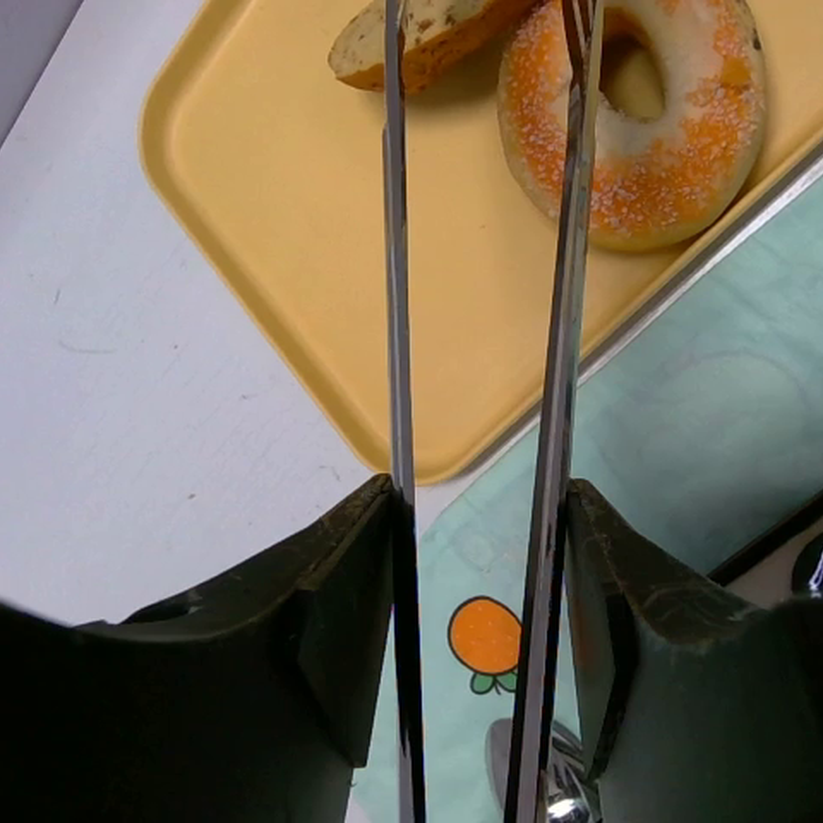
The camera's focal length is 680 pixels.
(1) To give the small slice located at (446, 30) more sideways clearance from the doughnut located at (672, 170), which way should the small slice located at (446, 30) be slid in the image, left or right?
Solution: Left.
(2) If a cursor moved straight across the picture from right to left, would it pass the doughnut located at (672, 170) before the small slice located at (446, 30)?
Solution: Yes.
